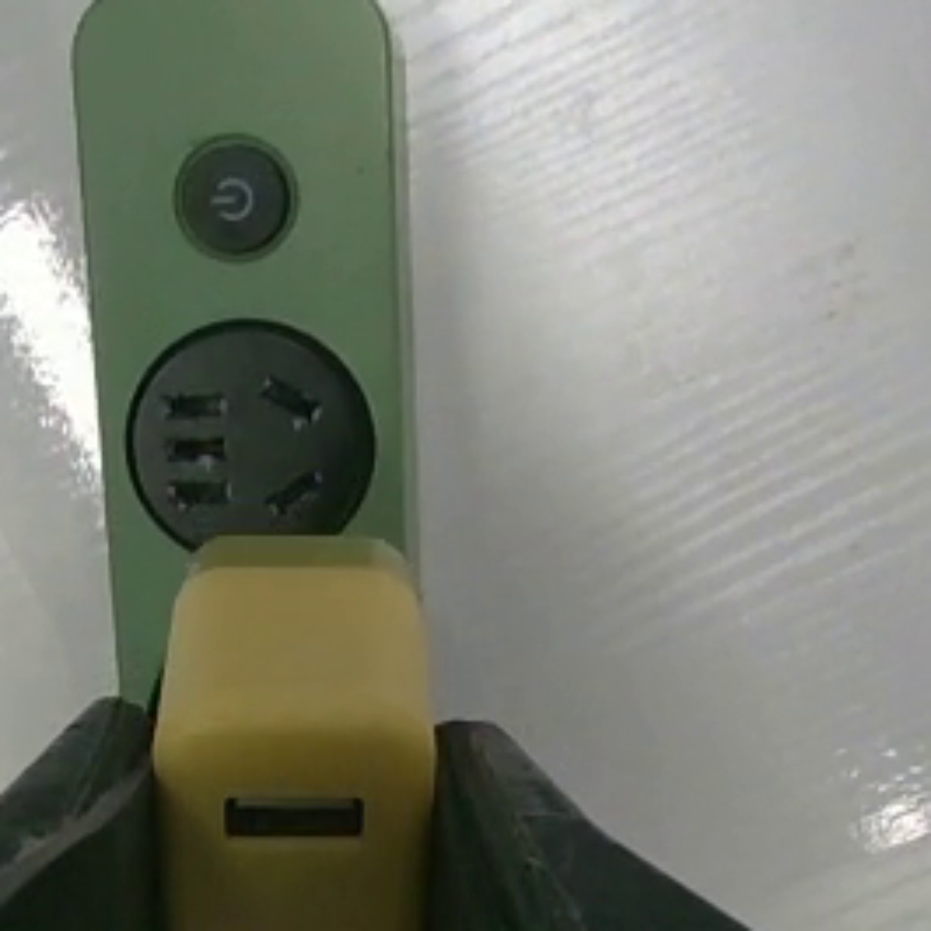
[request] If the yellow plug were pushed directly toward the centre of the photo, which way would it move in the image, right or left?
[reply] right
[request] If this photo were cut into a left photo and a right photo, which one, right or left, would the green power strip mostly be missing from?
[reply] right
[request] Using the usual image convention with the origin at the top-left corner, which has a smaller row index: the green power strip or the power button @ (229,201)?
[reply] the power button
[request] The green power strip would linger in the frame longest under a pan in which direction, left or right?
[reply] left
